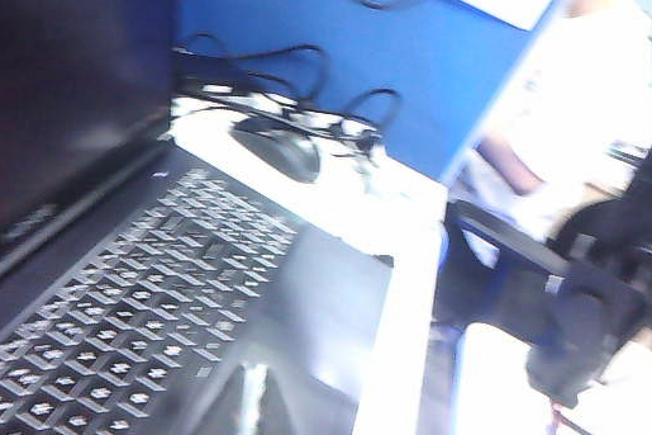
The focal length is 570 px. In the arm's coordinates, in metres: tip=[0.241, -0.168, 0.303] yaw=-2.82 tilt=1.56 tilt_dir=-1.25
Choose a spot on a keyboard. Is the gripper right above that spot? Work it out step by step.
Keyboard: pixel (123, 307)
Spot straight below the gripper: below the picture
Offset right in the picture ≈ -0.044 m
Offset up in the picture ≈ 0.190 m
Picture right, in the arm's axes = (cos(yaw), sin(yaw)) = (cos(-2.82), sin(-2.82)) = (-0.949, -0.316)
Picture up, in the arm's axes = (-sin(yaw), cos(yaw)) = (0.316, -0.949)
Move = offset right × picture right + offset up × picture up = -0.044 × (-0.949, -0.316) + 0.190 × (0.316, -0.949) = (0.102, -0.166) m
Goal = tip + move = (0.241, -0.168) + (0.102, -0.166) = (0.343, -0.334) m
Distance to move = √(0.102² + (-0.166)²) = 0.195 m
Lined up (within 0.02 m)? 0.195 ≥ 0.02, so no
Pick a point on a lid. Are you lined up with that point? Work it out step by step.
Lid: pixel (9, 65)
Spot straight below the gripper: below the picture
Offset right in the picture ≈ -0.133 m
Offset up in the picture ≈ 0.223 m
Picture right, in the arm's axes = (cos(yaw), sin(yaw)) = (cos(-2.82), sin(-2.82)) = (-0.949, -0.316)
Picture up, in the arm's axes = (-sin(yaw), cos(yaw)) = (0.316, -0.949)
Move = offset right × picture right + offset up × picture up = -0.133 × (-0.949, -0.316) + 0.223 × (0.316, -0.949) = (0.197, -0.170) m
Goal = tip + move = (0.241, -0.168) + (0.197, -0.170) = (0.438, -0.338) m
Distance to move = √(0.197² + (-0.170)²) = 0.260 m
Lined up (within 0.02 m)? 0.260 ≥ 0.02, so no
